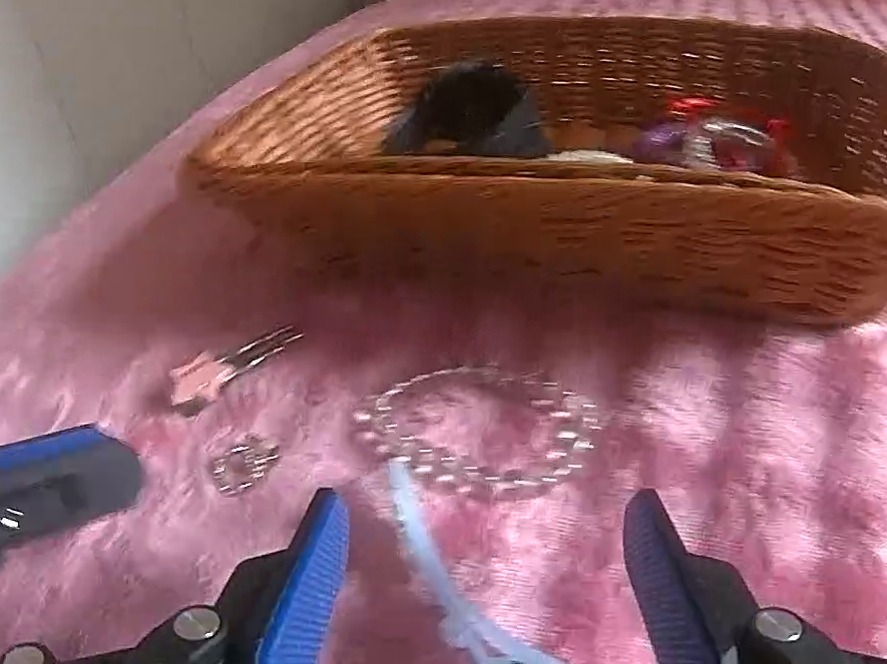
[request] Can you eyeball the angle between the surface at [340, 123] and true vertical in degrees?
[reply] 16
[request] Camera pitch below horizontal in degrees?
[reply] 41
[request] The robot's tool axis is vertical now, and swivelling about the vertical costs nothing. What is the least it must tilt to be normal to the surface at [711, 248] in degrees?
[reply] 66
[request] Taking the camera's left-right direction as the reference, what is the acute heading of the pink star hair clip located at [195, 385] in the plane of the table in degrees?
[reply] 53
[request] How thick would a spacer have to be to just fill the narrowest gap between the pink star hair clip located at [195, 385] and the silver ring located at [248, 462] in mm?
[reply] 21
